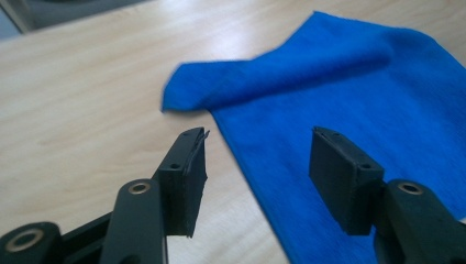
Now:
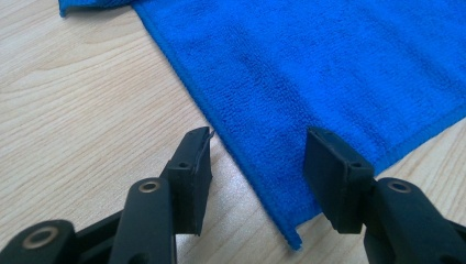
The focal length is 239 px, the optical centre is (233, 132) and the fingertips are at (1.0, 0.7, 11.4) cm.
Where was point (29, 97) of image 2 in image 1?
[137, 170]
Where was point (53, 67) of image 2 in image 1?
[153, 149]
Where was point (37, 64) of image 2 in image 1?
[143, 145]
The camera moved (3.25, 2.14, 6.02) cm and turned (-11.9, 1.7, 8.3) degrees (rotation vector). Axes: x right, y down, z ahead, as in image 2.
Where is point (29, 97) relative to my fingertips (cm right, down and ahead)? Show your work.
Same point in image 1: (137, 170)
Lens distortion: small
Corrected for the turn = (137, 170) rotated by (11.9, -1.7, -8.3) degrees = (133, 134)
Parallax in x = 133 - 29 = 104 px
Pixels from centre = 133 - 233 = -100 px
Depth = (focal length × move right - pixels from centre × move ahead) / parallax = (239 × 3.25 - (-100) × 6.02) / 104 = (776.75 - (-602)) / 104 = 1378.75 / 104 = 13.3 cm
Right of the camera ≈ -11.5 cm
Down from the camera ≈ -2.0 cm
From the fingertips = (right, down, depth) - fingertips = (-11.5, -2.0, 13.3) - (1.0, 0.7, 11.4) = (-12.5, -2.7, 1.9) cm
Would closing now pinch that exact spot? no
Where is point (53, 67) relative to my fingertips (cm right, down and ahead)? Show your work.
Same point in image 1: (153, 149)
Lens distortion: small
Corrected for the turn = (153, 149) rotated by (11.9, -1.7, -8.3) degrees = (145, 111)
Parallax in x = 145 - 53 = 92 px
Pixels from centre = 145 - 233 = -88 px
Depth = (focal length × move right - pixels from centre × move ahead) / parallax = (239 × 3.25 - (-88) × 6.02) / 92 = (776.75 - (-529.76)) / 92 = 1306.51 / 92 = 14.2 cm
Right of the camera = (x - centre x) × depth / focal length = (53 - 233) × 14.2 / 239 = -10.7 cm
Down from the camera = (y - centre y) × depth / focal length = (67 - 132) × 14.2 / 239 = -3.9 cm
From the fingertips = (right, down, depth) - fingertips = (-10.7, -3.9, 14.2) - (1.0, 0.7, 11.4) = (-11.7, -4.6, 2.8) cm
Would closing now pinch that exact spot? no
